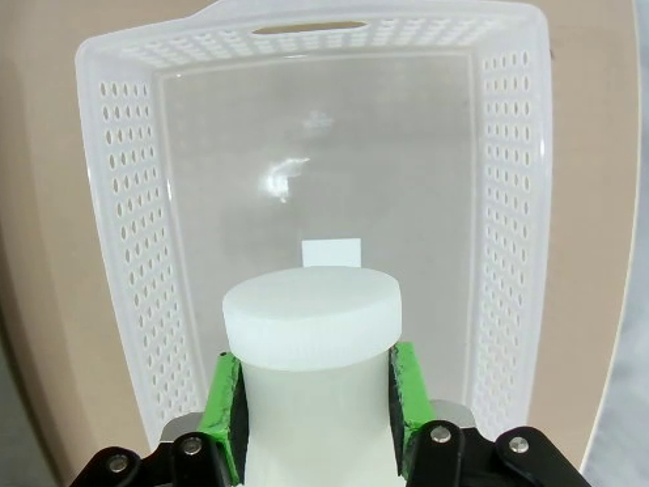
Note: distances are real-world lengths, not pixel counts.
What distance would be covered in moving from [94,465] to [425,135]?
0.786 feet

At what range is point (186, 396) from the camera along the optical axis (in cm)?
29.2

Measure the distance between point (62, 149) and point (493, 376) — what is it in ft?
1.011

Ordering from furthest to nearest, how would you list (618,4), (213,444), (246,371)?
1. (618,4)
2. (246,371)
3. (213,444)

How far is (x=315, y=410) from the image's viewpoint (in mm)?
124

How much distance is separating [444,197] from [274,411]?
0.191m

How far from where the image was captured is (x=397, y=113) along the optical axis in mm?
266

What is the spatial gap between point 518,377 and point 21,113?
0.346 meters

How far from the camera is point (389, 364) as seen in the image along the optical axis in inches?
5.33

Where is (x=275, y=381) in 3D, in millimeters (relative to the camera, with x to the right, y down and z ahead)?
(-13, 37, 124)

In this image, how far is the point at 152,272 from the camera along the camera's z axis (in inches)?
10.00

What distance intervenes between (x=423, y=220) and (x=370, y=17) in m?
0.131

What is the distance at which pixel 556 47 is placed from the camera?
25.5 centimetres

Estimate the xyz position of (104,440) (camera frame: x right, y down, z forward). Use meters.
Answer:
(-0.176, 0.155, 0.327)

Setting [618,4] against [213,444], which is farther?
[618,4]

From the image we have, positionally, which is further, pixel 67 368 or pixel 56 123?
pixel 67 368

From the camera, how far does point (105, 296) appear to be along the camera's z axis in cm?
29.5

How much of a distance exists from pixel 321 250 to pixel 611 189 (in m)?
0.199

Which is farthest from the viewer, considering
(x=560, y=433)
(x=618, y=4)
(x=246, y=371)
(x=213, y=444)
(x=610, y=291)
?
(x=560, y=433)

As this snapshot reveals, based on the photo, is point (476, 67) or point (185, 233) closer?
point (476, 67)

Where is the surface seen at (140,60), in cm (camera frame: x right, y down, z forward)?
(-9.7, -9.9, 22.8)

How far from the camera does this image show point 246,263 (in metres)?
0.289

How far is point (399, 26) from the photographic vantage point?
8.22 inches
